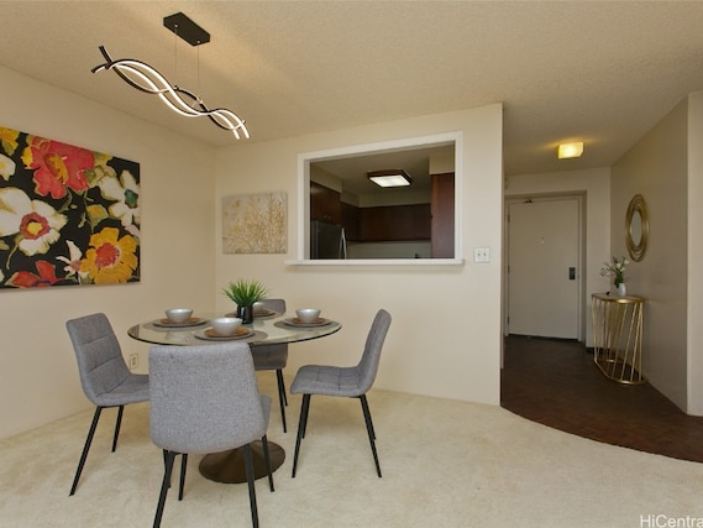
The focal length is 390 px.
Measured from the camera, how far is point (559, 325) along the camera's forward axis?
5.60 m

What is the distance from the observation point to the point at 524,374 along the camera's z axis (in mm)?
4004

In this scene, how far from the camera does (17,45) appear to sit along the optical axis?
88.4 inches

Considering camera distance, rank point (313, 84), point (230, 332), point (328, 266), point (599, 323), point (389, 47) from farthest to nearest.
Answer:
point (599, 323)
point (328, 266)
point (313, 84)
point (389, 47)
point (230, 332)

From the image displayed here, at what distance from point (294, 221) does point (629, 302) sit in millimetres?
3274

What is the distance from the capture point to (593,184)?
5084 mm

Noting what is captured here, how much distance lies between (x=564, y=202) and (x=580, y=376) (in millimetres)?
2642

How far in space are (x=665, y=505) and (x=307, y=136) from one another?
143 inches

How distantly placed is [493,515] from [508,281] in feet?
14.8

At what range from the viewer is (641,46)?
228 centimetres

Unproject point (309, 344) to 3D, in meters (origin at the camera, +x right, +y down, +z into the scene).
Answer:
(-0.41, 0.78, 3.84)

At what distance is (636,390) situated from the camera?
3.55 metres

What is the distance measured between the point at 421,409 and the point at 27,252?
117 inches

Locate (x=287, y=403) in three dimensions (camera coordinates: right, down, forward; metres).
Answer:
(-0.50, 1.09, 3.08)

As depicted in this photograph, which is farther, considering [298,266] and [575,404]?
[298,266]

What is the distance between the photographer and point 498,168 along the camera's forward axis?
3.12 meters

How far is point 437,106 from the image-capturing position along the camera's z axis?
318 centimetres

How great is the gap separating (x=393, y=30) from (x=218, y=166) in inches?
108

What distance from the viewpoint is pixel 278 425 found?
268 centimetres

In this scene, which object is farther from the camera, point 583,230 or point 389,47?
point 583,230

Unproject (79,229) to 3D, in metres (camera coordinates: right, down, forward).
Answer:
(-2.01, -0.26, 2.88)

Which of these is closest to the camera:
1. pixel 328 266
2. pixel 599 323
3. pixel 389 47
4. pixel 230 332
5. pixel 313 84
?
pixel 230 332

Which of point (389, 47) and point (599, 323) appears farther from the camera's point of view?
point (599, 323)
